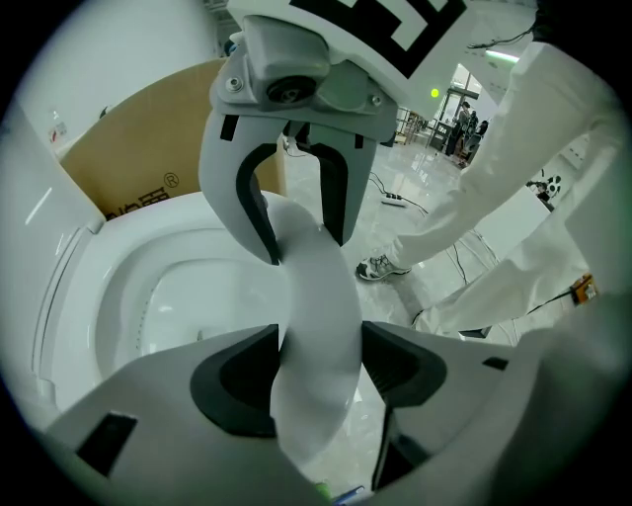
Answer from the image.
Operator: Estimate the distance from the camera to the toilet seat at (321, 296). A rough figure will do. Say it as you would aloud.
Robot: Ten centimetres.
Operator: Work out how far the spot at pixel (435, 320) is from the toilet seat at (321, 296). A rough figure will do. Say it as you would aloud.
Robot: Forty-seven centimetres.
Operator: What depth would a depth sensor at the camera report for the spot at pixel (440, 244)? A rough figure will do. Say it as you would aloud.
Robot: Thirty-nine centimetres.
